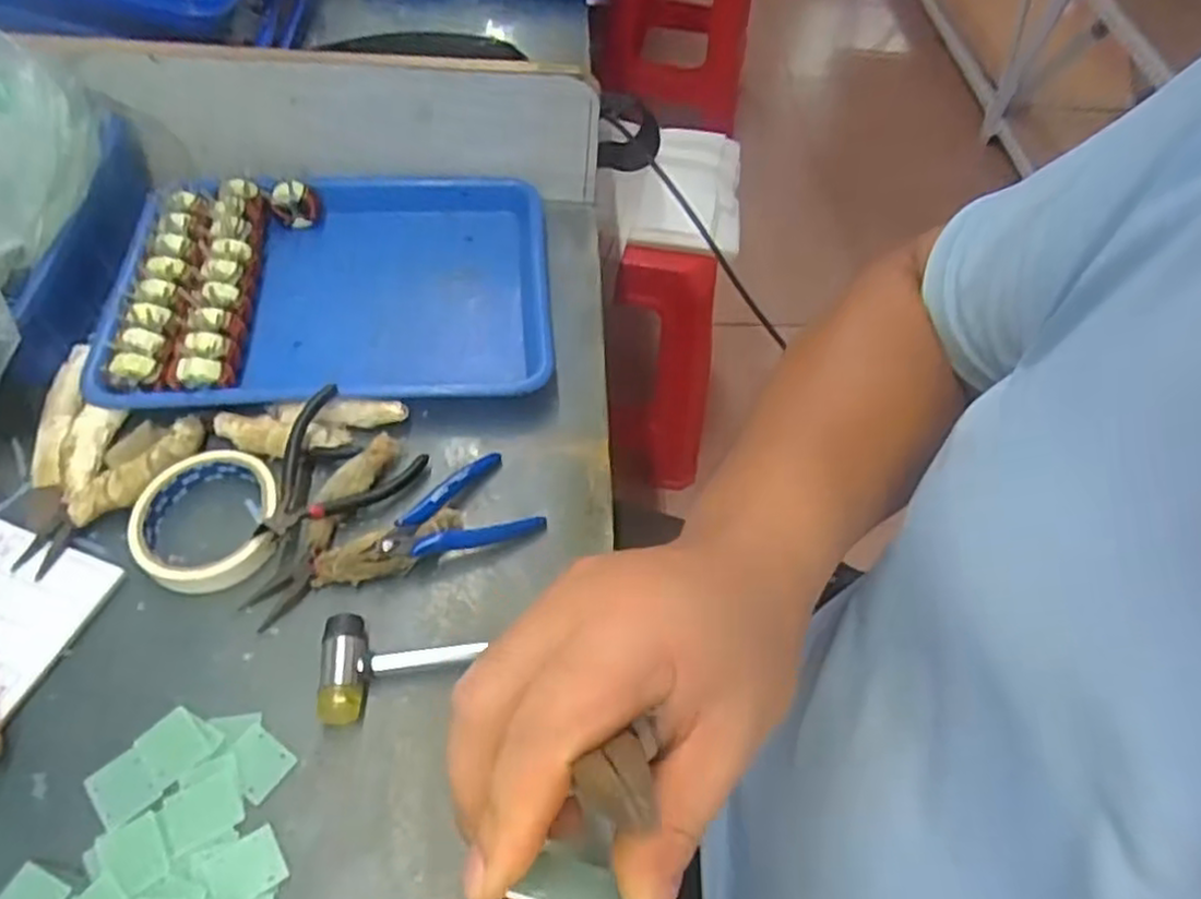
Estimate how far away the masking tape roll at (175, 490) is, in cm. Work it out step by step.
Endpoints: (127, 543), (276, 543)
True size ≈ 9.7 cm
Apparent size = 276 − 127 = 149 px
Focal length ≈ 770 px
Depth = focal length × true size ÷ apparent size = 770 × 9.7 ÷ 149 = 50.1 cm
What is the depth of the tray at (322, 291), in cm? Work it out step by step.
Endpoints: (99, 320), (551, 305)
True size ≈ 36.4 cm
Apparent size = √((551 − 99)² + (320 − 305)²) = 452 px
Depth = focal length × true size ÷ apparent size = 770 × 36.4 ÷ 452 = 62.0 cm
